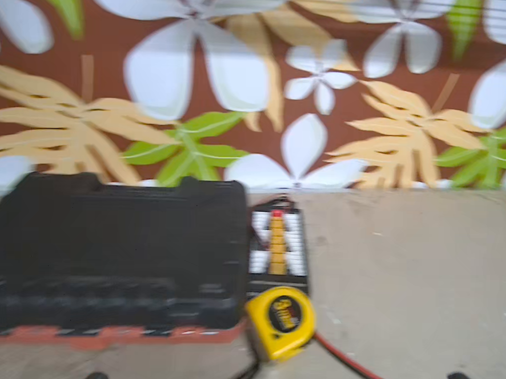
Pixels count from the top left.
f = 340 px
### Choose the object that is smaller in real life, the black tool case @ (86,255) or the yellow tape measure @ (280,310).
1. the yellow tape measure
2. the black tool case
1

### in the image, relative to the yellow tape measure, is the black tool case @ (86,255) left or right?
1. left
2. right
1

